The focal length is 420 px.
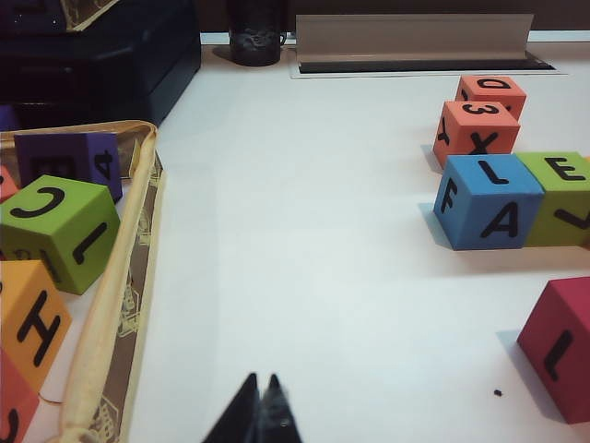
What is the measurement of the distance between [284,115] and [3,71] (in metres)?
0.268

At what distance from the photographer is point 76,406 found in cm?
16.0

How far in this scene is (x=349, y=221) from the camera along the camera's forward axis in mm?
329

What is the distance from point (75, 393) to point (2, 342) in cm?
5.1

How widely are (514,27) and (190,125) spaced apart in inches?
20.93

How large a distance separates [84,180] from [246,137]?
181mm

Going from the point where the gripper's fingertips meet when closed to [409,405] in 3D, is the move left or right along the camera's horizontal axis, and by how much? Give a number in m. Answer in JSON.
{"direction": "right", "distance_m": 0.063}

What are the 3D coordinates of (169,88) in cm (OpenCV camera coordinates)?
(-14.9, -15.0, 46.8)

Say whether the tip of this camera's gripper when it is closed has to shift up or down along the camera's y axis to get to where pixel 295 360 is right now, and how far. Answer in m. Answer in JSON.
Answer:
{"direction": "down", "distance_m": 0.038}

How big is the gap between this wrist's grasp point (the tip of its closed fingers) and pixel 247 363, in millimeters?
142

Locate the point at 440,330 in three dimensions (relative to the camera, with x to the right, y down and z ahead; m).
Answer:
(0.081, 0.064, 0.248)

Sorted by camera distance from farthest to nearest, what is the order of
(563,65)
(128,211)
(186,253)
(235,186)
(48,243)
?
(563,65), (235,186), (186,253), (128,211), (48,243)

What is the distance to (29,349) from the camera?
0.206 meters

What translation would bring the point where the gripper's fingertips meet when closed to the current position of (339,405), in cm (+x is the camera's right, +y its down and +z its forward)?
(2.8, 5.4, 11.7)

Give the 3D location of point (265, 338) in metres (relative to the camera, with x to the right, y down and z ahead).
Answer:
(-0.022, 0.067, 0.243)

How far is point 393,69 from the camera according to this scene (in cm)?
60.2

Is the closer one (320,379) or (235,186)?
(320,379)

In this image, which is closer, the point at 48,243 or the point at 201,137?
the point at 48,243

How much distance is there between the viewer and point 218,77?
57.7 cm

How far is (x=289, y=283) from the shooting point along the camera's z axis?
0.277m

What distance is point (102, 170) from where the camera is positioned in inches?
12.31

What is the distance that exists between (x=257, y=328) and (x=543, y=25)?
71.6cm

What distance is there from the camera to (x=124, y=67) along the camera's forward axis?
0.378 metres

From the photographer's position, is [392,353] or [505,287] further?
[505,287]

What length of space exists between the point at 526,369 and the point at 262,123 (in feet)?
1.140

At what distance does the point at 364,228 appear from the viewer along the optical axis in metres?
0.323

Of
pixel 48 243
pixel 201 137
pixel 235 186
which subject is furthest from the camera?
pixel 201 137
